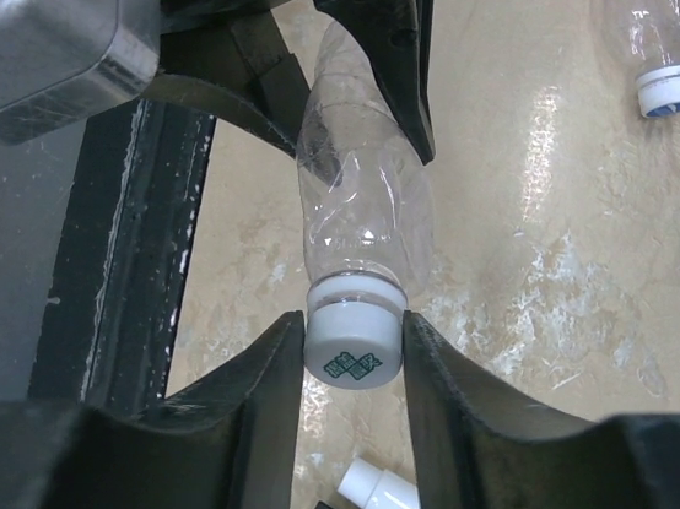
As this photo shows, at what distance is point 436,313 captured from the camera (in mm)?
327

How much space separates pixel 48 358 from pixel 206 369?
13.2 cm

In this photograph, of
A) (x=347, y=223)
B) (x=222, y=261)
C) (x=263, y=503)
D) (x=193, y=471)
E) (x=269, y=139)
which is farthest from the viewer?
(x=222, y=261)

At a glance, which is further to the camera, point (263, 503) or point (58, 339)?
point (58, 339)

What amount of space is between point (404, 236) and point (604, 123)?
0.780ft

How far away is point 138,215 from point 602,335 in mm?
346

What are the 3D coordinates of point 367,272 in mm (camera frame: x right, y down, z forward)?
(8, 6, 146)

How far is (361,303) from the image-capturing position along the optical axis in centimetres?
13.9

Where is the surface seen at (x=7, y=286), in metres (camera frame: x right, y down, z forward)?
(-0.270, 0.026, 0.399)

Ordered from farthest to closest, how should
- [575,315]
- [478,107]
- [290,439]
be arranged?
[478,107], [575,315], [290,439]

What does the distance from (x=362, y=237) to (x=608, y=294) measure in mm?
227

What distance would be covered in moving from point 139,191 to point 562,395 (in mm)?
342

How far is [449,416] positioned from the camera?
0.232ft

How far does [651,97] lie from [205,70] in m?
0.276

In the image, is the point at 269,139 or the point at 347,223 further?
the point at 269,139

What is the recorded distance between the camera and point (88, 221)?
38.9cm

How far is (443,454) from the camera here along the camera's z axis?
0.249 ft

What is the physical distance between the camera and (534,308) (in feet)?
1.026

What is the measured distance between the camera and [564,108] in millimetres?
326

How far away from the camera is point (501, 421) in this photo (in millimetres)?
65

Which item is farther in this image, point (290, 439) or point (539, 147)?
point (539, 147)

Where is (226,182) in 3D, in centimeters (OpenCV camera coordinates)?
(-8.7, -5.5, 37.5)

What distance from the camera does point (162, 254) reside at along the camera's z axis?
0.375 m
